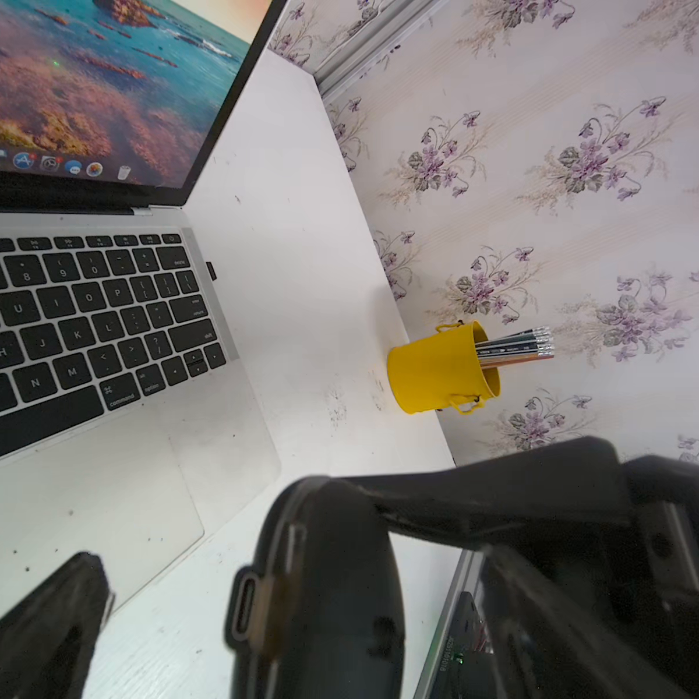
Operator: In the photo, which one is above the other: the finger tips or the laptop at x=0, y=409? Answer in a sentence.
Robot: The laptop at x=0, y=409 appears above the finger tips in the photo.
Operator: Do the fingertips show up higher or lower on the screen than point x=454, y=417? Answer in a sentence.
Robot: The fingertips are lower in the frame.
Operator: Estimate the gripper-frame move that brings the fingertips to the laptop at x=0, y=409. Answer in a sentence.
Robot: The TCP reaches the laptop at x=0, y=409 after a tool-frame translation of 14.1 cm left, 2.3 cm down and 9.3 cm forward.
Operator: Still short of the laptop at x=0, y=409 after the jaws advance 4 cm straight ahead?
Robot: Yes
